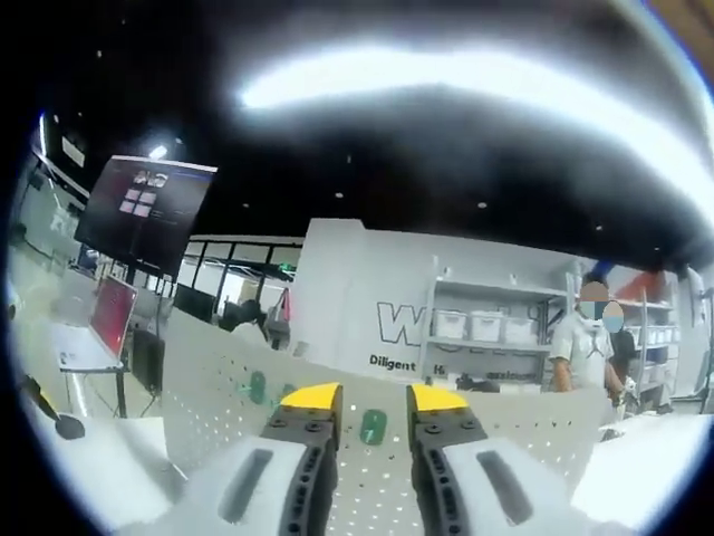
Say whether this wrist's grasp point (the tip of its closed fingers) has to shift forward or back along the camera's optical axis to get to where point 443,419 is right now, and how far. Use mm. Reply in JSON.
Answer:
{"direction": "back", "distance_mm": 50}

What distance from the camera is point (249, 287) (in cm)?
392.7

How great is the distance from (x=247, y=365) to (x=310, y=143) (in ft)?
7.72

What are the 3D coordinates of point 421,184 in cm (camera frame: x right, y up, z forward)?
(52.7, 94.0, 233.3)

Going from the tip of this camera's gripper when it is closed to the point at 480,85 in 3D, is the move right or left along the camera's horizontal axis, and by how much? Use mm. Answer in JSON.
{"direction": "right", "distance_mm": 788}

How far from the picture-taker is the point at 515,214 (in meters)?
2.33

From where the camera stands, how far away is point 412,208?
8.871 ft

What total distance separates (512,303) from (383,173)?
2.11 m

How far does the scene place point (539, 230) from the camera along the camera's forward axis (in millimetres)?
2411

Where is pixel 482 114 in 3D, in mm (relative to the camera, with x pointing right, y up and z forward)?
(886, 1269, 1408)

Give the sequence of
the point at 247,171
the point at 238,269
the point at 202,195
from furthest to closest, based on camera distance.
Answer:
the point at 238,269 > the point at 247,171 > the point at 202,195

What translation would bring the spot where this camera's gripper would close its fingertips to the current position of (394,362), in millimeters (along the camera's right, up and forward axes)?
(250, -943, 2399)

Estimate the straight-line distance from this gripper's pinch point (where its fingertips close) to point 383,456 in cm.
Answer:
15.8

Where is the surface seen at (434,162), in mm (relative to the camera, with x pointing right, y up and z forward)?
(604, 1064, 2021)

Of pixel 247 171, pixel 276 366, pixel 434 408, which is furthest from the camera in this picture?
pixel 247 171

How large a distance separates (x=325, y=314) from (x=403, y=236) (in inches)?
55.15

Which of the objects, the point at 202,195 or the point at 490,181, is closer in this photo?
the point at 202,195

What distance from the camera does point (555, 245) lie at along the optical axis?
251.4cm

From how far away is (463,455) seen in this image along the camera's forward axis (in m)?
0.05

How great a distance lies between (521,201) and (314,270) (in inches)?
103.90

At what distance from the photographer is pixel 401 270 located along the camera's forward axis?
2.88 m

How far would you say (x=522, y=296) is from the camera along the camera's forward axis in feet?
7.11

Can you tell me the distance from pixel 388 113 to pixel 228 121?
1.70 meters

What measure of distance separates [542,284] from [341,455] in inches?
122.94

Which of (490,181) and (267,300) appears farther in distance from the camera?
(267,300)

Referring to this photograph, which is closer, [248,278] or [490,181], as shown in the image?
[490,181]

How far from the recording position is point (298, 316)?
9.127ft
